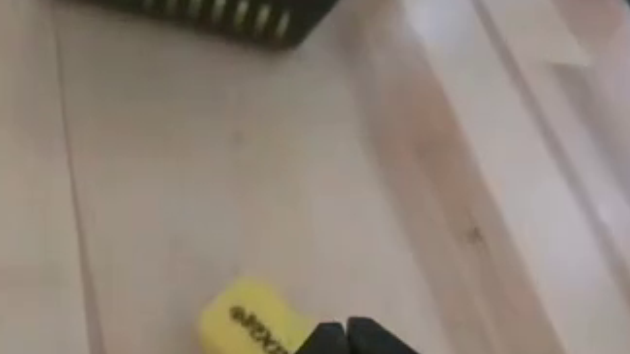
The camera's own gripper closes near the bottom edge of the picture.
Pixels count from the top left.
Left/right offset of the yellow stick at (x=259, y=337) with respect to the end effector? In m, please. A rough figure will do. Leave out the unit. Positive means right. -0.02
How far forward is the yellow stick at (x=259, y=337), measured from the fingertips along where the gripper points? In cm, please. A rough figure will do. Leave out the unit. 3
